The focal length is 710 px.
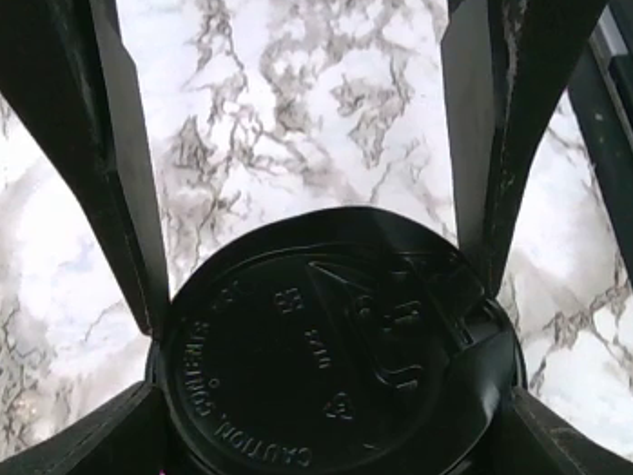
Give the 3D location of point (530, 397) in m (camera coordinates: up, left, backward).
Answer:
(-0.031, -0.041, -0.133)

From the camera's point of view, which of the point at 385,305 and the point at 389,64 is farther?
the point at 389,64

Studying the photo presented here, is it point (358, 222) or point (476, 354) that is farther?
point (358, 222)

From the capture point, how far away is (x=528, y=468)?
0.12 m

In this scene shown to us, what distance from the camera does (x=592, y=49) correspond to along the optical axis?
0.44 m

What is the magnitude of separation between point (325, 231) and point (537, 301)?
0.546 ft

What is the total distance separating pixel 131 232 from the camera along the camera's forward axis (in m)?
0.14

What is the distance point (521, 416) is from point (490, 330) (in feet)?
0.09

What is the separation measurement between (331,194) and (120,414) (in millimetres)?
236

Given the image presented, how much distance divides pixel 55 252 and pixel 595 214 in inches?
10.04

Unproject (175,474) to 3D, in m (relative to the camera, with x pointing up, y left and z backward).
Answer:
(-0.048, 0.029, -0.141)

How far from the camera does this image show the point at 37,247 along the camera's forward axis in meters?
0.33

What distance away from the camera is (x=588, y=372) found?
0.28 meters

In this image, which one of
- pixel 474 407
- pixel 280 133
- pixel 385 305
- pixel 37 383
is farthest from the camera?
pixel 280 133

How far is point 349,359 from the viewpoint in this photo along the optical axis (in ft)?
0.49

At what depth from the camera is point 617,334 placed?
0.30m

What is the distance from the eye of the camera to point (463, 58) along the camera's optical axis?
15.5cm

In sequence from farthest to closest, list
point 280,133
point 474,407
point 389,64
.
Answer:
point 389,64, point 280,133, point 474,407

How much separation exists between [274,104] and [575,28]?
0.28 m

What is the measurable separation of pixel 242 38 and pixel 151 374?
320mm

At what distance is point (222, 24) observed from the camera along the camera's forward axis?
0.45 metres

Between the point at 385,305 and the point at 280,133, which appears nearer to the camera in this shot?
the point at 385,305

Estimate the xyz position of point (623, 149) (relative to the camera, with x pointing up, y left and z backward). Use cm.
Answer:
(4.7, -16.5, -38.0)
